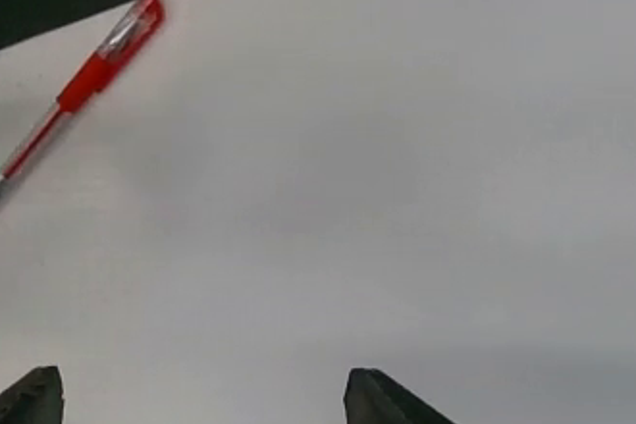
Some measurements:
**What lateral correction lines the TCP up with the red pen @ (139,24), in inches?**
1 inch left.

**What's the along-axis gap between the gripper tips and the red pen @ (139,24), in inches?**
8 inches.

